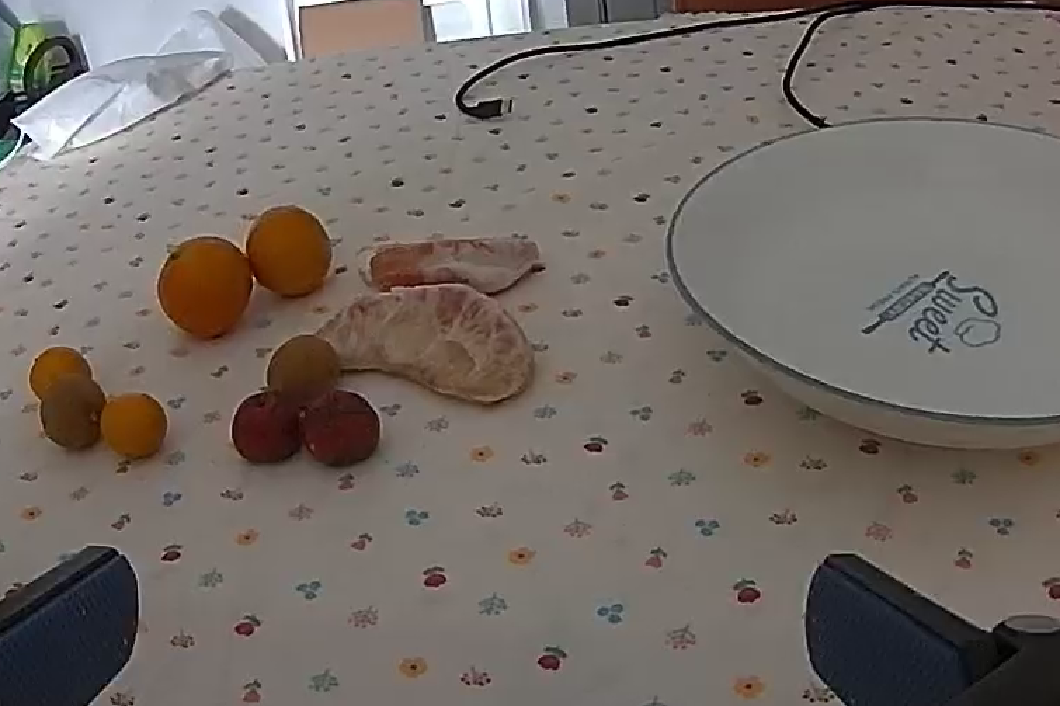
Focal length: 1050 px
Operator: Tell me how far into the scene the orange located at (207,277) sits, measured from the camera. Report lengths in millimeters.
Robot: Approximately 416 mm.
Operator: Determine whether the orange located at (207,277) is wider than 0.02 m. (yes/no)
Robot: yes
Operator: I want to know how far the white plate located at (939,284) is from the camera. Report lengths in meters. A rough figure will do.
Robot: Maybe 0.37 m.
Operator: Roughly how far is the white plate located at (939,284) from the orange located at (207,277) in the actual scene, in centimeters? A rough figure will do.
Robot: It's about 29 cm.
